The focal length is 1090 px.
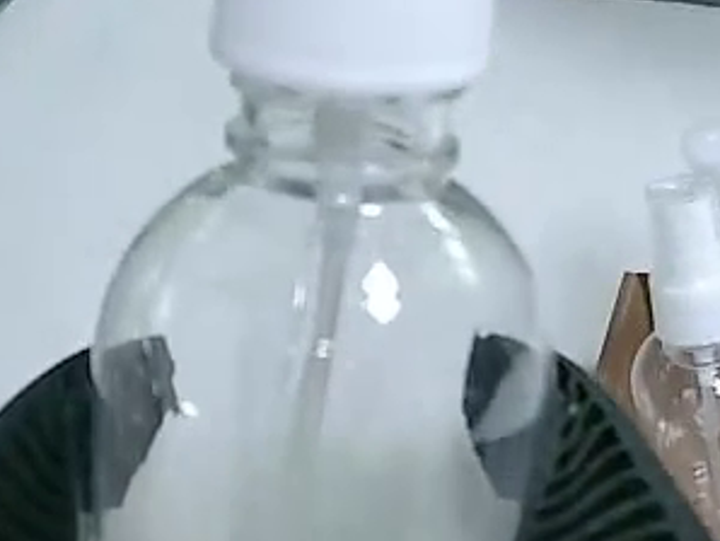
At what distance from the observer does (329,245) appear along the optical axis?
9.1 centimetres

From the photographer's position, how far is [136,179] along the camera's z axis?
51.5 centimetres

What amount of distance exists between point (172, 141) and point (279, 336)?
448 millimetres

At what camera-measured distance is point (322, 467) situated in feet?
0.313

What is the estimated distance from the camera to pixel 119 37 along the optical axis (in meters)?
0.592

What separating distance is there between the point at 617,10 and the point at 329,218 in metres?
0.456

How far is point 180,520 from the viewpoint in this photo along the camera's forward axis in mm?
100

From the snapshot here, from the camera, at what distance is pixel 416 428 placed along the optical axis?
0.316ft

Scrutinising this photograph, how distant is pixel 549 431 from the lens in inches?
4.30

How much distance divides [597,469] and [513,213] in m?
0.349

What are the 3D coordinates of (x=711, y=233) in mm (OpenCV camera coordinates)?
(82, -9, 256)

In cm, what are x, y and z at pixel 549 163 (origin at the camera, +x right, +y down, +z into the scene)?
(8.1, -4.6, 46.4)

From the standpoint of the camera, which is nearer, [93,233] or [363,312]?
[363,312]

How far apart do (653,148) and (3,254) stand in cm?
29.5

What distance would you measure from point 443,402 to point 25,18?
0.588m

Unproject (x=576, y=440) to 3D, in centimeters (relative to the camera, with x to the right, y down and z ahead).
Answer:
(2.2, 1.7, 11.1)

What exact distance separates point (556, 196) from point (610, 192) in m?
0.021

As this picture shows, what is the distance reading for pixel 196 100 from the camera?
54.2 centimetres

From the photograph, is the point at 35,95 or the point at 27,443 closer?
the point at 27,443

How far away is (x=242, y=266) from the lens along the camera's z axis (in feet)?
0.307
